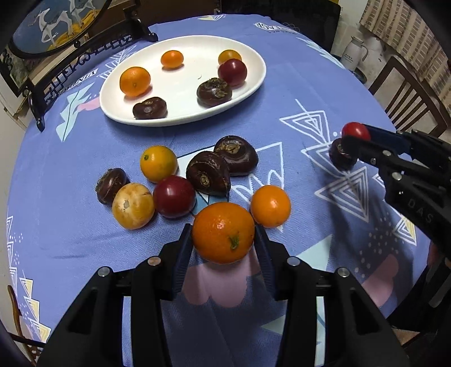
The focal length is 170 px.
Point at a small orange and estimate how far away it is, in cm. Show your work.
Location: (271, 206)
Opposite edges: (270, 185), (270, 228)
Size in the image = 228 - 185 = 43 px
True size: about 3.7 cm
Depth = focal length * true size / size in the image = 170 * 3.7 / 43 = 14.6 cm
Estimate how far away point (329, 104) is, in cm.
22.0
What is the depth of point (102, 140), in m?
0.193
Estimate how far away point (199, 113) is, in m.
0.159
